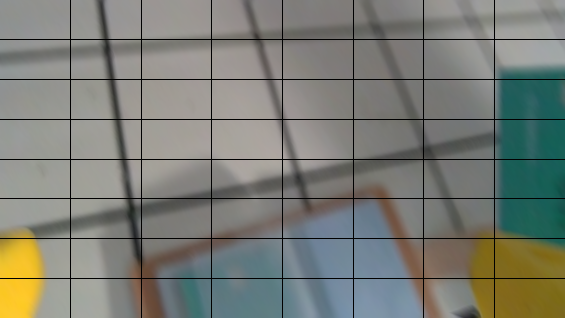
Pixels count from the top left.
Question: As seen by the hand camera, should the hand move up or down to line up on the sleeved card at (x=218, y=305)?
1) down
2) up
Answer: 1)

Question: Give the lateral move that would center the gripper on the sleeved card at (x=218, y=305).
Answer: left by 1.7cm

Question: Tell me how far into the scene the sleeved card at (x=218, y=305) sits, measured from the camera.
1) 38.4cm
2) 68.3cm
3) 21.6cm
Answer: 3)

